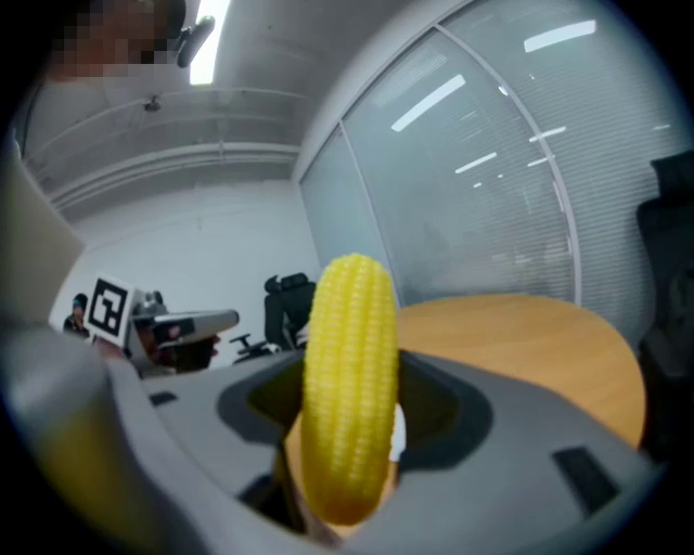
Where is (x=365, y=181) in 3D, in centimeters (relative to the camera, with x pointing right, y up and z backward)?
(12.1, 72.5, -119.1)

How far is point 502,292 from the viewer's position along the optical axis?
25.75 inches

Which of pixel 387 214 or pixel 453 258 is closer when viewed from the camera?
pixel 453 258

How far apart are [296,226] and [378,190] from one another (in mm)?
1485

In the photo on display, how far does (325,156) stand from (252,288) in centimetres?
174.0

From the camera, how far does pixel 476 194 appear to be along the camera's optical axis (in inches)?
25.50

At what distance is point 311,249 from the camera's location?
2241 millimetres

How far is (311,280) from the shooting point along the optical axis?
2232 mm

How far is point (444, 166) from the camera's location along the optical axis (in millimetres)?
726

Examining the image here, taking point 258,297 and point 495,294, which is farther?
point 258,297

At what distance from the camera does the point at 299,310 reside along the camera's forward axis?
1939 millimetres

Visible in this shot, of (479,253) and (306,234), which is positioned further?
(306,234)

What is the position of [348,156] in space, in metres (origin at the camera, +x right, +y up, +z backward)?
(-0.019, 1.020, -1.254)

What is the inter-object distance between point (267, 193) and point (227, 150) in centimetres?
80.4

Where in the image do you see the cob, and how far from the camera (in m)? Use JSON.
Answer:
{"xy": [349, 369], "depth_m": 0.084}

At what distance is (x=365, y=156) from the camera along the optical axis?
111.2cm

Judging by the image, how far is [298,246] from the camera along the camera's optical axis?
220.5 centimetres

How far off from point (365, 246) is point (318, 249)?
91.3 centimetres
